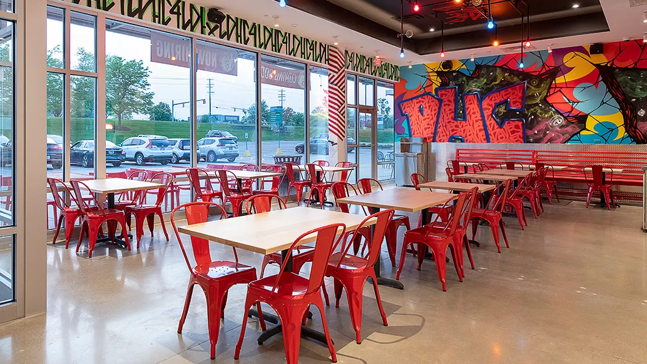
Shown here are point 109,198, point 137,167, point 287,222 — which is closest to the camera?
point 287,222

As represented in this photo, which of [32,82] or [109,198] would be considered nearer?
[32,82]

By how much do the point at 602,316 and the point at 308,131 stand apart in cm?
859

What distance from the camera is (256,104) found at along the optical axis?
990 cm

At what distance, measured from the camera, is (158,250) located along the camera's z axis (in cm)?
585

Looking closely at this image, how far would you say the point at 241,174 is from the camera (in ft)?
25.8

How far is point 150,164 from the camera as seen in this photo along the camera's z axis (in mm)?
7909

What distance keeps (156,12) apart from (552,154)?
9834 millimetres

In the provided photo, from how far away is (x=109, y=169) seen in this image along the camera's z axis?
7.31 m

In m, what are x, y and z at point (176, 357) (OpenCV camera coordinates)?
(-0.95, 1.13, 2.97)

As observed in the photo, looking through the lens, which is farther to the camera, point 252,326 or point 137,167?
point 137,167

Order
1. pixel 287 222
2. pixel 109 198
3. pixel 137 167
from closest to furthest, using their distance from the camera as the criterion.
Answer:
1. pixel 287 222
2. pixel 109 198
3. pixel 137 167

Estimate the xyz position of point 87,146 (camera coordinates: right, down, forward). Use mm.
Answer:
(-3599, -540, 7034)

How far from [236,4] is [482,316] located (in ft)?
22.1

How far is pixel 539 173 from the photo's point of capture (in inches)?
374

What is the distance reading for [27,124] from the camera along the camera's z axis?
11.7 feet

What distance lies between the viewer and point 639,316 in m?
3.75

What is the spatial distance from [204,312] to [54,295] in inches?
58.1

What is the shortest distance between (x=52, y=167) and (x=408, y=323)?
5719mm

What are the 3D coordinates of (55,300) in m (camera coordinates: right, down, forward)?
(-2.31, 1.02, 3.97)

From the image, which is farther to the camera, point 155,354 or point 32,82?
point 32,82

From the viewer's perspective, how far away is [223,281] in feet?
10.1

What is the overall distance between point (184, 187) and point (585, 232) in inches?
265
